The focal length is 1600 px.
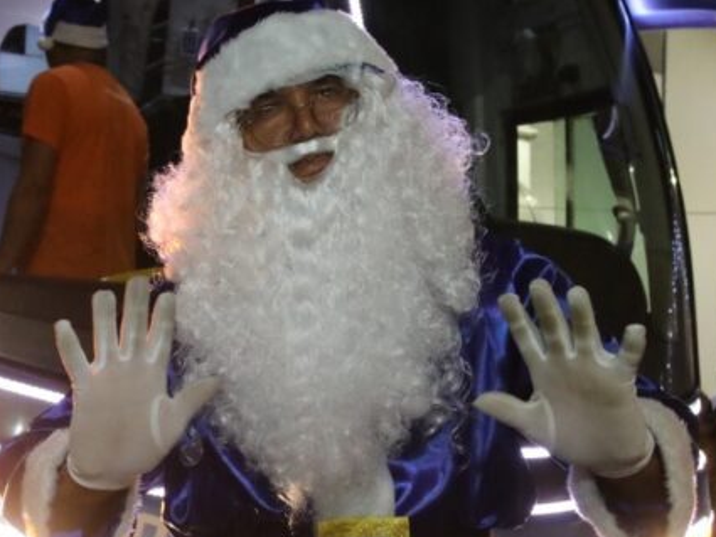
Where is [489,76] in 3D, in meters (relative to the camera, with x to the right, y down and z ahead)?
(0.44, -0.65, 5.67)

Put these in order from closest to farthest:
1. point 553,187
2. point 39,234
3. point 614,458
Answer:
point 614,458
point 39,234
point 553,187

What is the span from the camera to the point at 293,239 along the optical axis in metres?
2.54

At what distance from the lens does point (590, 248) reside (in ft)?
17.1

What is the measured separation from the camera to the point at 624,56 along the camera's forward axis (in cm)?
569

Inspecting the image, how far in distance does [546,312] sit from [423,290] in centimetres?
23

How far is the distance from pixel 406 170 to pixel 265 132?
9.4 inches

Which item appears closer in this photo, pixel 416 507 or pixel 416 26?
pixel 416 507

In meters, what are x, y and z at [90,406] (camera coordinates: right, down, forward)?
(-0.40, 0.20, 2.36)

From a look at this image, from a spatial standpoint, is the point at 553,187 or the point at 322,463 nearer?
the point at 322,463

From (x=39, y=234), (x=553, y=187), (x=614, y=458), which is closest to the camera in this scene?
(x=614, y=458)

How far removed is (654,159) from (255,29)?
3167mm

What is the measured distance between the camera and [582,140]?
5.73m

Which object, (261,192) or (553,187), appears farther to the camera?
(553,187)

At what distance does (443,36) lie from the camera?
552cm

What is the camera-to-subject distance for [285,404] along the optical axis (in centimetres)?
243

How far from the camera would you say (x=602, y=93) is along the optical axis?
5693mm

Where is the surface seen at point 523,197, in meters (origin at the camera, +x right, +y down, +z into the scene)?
(0.56, -0.24, 5.66)

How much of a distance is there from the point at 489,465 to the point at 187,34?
10.3ft

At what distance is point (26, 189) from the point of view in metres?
4.66

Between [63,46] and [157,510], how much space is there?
1581mm

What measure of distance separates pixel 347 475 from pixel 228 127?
0.63m

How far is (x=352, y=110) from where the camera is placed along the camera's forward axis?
2630 mm
